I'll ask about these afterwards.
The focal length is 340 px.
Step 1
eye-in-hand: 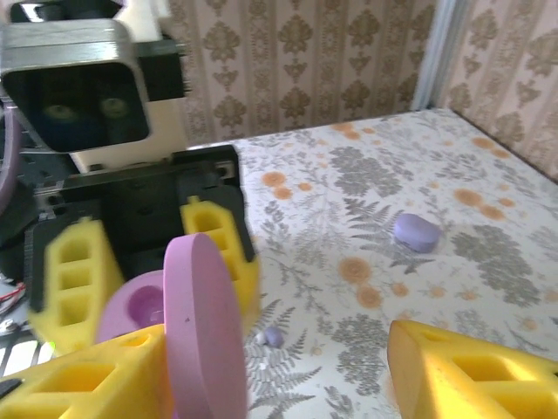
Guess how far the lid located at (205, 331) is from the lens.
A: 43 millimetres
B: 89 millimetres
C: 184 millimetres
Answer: B
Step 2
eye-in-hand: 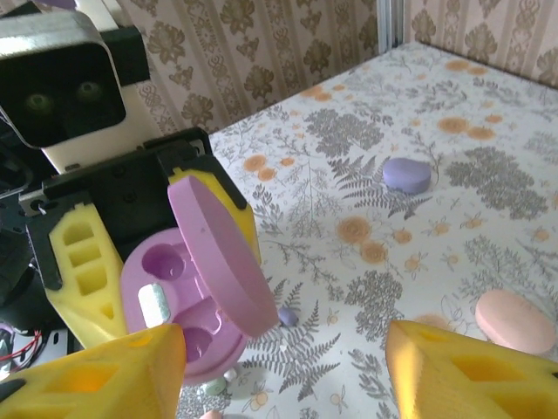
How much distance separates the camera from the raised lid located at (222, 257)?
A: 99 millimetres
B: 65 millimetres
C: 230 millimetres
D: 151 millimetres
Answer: A
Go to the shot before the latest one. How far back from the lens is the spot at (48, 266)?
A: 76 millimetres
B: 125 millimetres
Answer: B
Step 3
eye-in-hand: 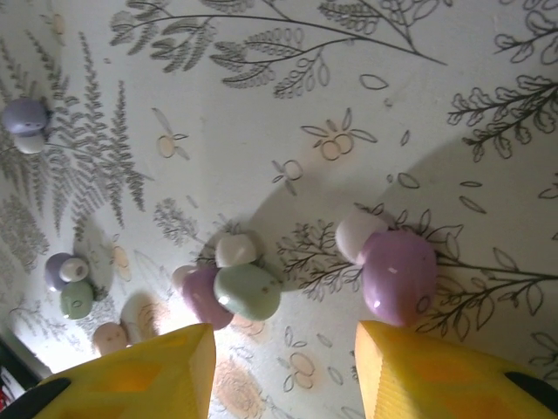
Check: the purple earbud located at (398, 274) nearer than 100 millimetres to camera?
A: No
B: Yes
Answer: B
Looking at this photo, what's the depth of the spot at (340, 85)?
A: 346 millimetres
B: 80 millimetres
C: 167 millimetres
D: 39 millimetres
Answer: B
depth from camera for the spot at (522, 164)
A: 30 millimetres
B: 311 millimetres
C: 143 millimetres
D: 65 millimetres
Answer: D
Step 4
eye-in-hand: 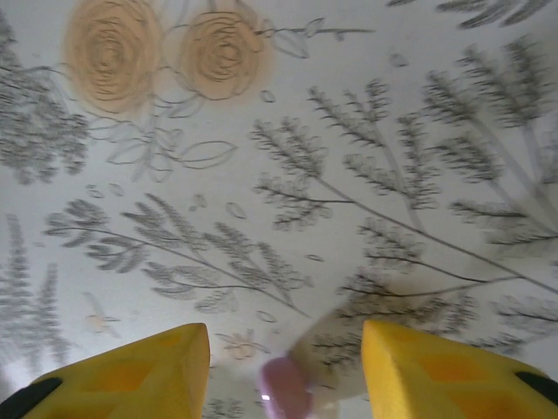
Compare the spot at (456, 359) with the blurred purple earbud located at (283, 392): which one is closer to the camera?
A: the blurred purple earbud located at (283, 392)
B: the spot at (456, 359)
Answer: B
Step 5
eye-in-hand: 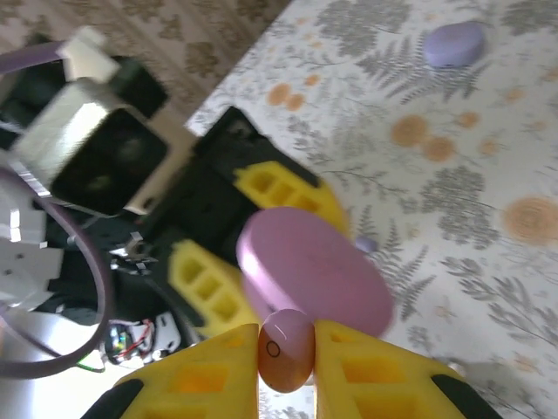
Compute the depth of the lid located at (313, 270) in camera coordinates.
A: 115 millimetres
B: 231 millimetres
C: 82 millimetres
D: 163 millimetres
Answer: A
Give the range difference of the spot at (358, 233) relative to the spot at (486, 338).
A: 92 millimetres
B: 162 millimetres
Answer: A
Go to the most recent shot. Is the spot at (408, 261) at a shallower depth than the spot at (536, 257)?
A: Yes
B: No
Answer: B
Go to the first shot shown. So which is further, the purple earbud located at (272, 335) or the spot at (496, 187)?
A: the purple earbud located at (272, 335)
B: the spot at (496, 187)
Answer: B
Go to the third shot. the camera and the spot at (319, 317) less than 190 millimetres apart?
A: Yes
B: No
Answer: A
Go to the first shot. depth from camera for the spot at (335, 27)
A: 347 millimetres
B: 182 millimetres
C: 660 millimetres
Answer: C
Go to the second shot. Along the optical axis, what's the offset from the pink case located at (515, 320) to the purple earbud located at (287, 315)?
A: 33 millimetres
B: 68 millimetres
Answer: B
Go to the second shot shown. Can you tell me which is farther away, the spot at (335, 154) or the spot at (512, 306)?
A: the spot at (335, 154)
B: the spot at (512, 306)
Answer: A
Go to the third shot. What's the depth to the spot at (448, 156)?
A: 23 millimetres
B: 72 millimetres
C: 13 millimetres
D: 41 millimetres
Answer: B
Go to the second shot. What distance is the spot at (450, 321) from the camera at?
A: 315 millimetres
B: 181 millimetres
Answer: A
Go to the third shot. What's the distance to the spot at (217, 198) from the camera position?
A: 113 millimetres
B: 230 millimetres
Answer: A
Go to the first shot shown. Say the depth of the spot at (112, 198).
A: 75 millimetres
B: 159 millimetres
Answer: B
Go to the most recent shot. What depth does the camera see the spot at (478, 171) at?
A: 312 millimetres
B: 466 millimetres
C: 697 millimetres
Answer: A
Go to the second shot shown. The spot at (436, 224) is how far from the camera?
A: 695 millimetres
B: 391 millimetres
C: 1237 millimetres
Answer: B
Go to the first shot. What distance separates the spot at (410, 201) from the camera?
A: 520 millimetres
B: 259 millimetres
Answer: A
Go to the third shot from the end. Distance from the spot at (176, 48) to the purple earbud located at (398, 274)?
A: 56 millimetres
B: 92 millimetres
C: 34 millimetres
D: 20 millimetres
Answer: B
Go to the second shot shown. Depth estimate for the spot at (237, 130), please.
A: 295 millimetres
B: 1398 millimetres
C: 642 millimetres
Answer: C
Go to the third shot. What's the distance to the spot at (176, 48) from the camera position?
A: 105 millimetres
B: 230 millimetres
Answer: A
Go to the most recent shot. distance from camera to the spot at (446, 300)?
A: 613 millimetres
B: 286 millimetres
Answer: B
